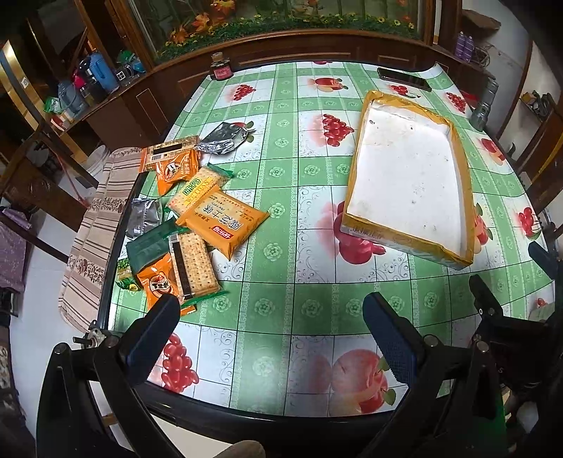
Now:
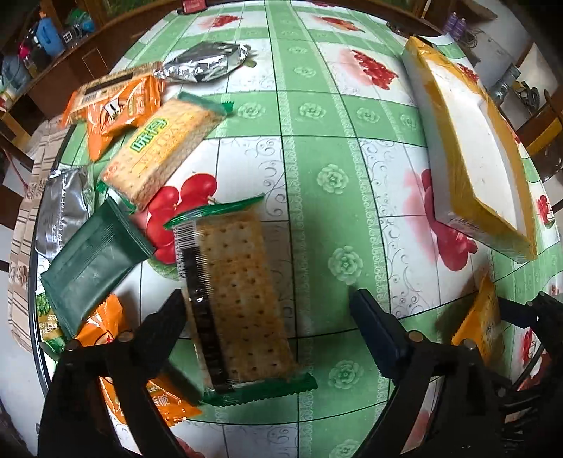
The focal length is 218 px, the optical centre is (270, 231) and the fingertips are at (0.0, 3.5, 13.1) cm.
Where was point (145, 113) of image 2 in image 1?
[190, 173]
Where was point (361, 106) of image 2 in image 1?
[309, 164]
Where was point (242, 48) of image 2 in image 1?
[244, 129]
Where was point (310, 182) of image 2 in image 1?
[264, 212]
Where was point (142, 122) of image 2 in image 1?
[188, 178]
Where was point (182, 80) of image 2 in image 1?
[210, 152]
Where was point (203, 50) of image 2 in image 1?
[222, 131]
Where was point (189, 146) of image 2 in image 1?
[209, 194]
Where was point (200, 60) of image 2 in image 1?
[219, 140]
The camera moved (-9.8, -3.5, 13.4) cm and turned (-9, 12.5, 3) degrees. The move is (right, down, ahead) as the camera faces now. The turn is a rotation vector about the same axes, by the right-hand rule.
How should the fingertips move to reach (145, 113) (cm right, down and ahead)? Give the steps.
In image 1: (190, 173)
Lens distortion: too large to triangulate
Estimated depth: about 13.6 cm
Right of the camera: about -10.2 cm
Down from the camera: about -9.6 cm
Offset = (right, down, depth) - fingertips = (-10.2, -9.6, 13.6) - (0.0, 3.5, 13.1) = (-10.2, -13.1, 0.5) cm
Would closing now pinch that exact spot? no
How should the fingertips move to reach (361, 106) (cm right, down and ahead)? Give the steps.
In image 1: (309, 164)
Lens distortion: too large to triangulate
Estimated depth: about 16.3 cm
Right of the camera: about 8.3 cm
Down from the camera: about -11.4 cm
Offset = (right, down, depth) - fingertips = (8.3, -11.4, 16.3) - (0.0, 3.5, 13.1) = (8.3, -14.9, 3.2) cm
Would closing now pinch that exact spot? no
